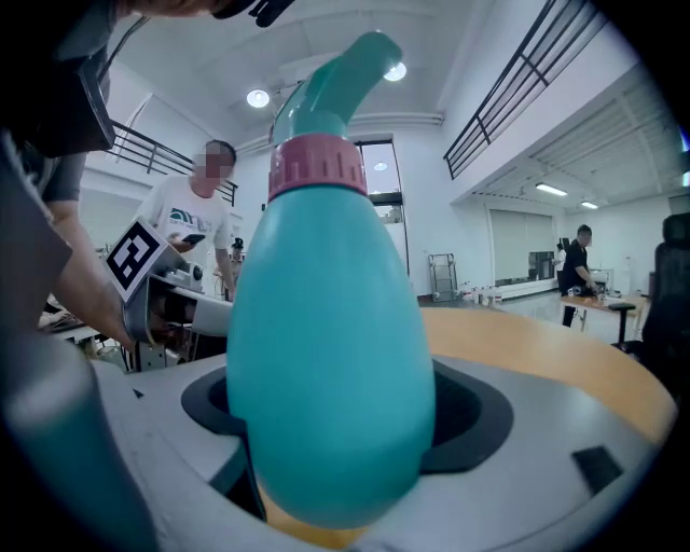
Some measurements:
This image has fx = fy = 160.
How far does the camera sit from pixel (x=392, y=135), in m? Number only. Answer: 3.329
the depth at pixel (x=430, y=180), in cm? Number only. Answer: 326.6
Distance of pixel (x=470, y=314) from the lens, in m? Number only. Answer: 0.523
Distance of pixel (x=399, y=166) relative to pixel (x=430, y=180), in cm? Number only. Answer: 82.9
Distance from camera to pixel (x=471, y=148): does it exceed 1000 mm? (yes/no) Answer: yes
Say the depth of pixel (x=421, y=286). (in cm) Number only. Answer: 351.0
